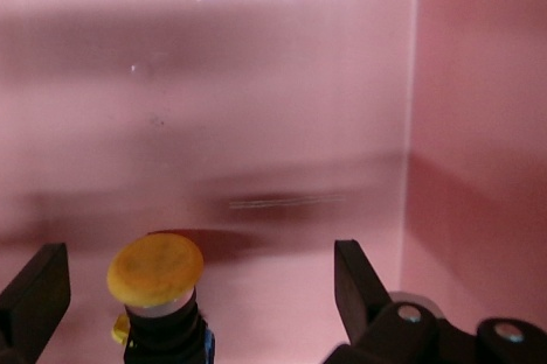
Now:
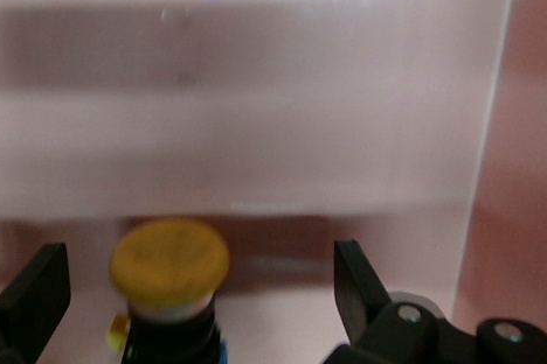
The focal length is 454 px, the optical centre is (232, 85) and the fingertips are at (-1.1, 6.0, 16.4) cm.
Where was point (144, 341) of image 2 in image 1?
[141, 334]
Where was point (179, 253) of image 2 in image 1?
[161, 263]
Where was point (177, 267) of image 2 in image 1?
[159, 275]
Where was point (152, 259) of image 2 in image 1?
[140, 269]
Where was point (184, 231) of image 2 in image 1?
[165, 244]
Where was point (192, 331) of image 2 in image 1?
[179, 322]
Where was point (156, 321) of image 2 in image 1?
[147, 317]
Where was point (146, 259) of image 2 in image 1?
[136, 269]
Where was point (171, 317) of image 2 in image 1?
[159, 313]
